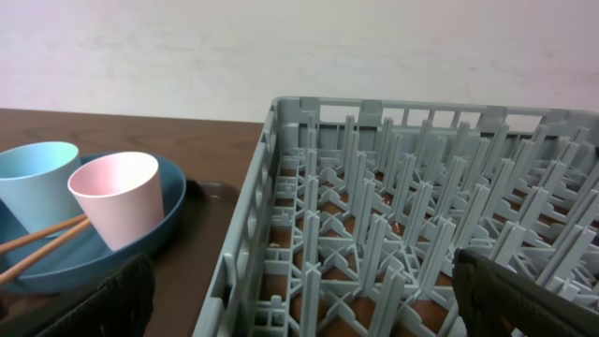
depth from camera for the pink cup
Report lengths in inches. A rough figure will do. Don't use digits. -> ten inches
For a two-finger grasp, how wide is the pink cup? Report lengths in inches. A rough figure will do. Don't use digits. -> three inches
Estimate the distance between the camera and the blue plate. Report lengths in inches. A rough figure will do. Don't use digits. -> nine inches
